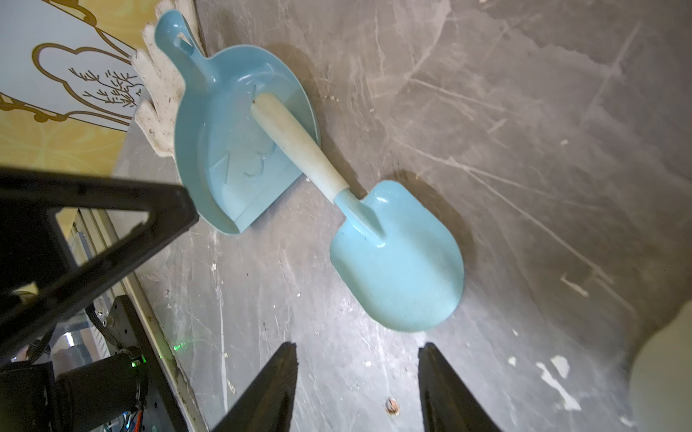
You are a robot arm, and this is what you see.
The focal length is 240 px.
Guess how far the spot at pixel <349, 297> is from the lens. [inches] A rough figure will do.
7 inches.
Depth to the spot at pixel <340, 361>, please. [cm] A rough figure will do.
About 18 centimeters from the camera.
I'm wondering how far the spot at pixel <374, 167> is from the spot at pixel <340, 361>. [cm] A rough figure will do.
My estimate is 14 centimeters.
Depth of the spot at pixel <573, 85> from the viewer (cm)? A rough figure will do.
I'd say 13 centimeters.
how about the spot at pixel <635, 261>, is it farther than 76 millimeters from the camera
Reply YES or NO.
YES
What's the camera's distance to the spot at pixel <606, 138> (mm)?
Somewhere near 122 millimeters.
